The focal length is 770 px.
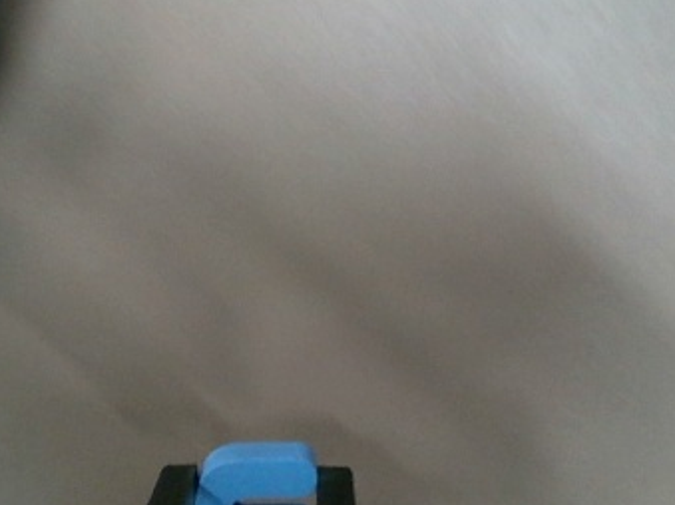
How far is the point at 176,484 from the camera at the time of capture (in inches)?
6.01

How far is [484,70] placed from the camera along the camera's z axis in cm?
17.0

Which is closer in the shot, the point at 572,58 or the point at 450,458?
the point at 572,58

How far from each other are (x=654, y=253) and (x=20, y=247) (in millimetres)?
152

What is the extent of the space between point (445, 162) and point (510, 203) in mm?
18

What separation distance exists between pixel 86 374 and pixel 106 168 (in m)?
0.06

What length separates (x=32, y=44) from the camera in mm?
181

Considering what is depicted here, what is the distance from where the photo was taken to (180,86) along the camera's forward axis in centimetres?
17.9

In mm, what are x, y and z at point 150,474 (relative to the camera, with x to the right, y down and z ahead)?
(-49, 58, 203)

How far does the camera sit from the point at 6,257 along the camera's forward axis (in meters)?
0.20

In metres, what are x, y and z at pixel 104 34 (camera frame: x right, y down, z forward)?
(-0.055, -0.052, 0.178)

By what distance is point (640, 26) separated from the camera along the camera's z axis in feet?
0.54

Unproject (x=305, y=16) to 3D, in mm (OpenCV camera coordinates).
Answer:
(-7, -53, 172)

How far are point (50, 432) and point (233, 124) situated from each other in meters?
0.10

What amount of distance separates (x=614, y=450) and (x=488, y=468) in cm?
2.9

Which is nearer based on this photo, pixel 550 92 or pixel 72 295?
pixel 550 92

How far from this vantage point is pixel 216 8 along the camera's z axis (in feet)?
0.57

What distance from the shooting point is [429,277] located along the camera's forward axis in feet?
0.60

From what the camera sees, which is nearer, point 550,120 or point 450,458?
point 550,120

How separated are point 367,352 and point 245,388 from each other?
32 mm

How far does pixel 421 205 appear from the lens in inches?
7.02
